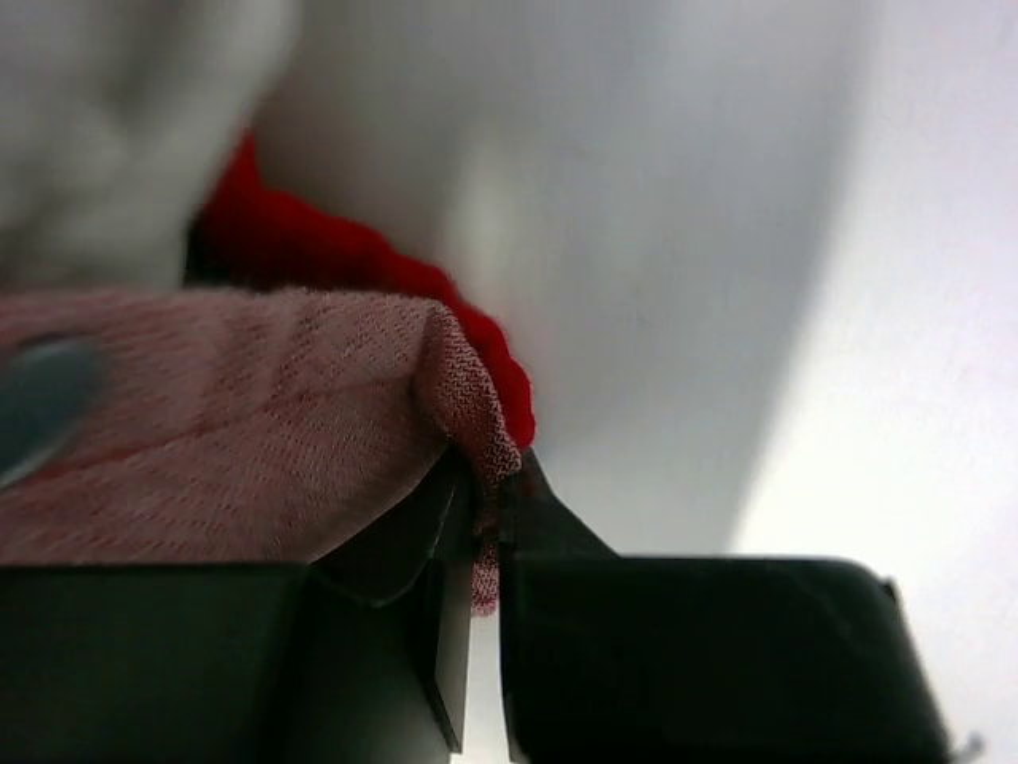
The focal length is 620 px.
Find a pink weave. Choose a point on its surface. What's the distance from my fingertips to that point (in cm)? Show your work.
Where the fingertips would meet: pixel (488, 459), depth ≈ 14.9 cm
Pink weave: pixel (239, 414), depth ≈ 12.8 cm
Ahead = object depth − fingertip depth = 12.8 − 14.9 = -2.1 cm
Right of the fingertips ≈ -5.1 cm
Down from the fingertips ≈ -1.1 cm
Total distance = √(ahead² + right² + down²) = √((-2.1)² + (-5.1)² + (-1.1)²) = 5.6 cm
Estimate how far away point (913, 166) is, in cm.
10.4
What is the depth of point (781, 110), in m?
0.103
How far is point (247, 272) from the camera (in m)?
0.131
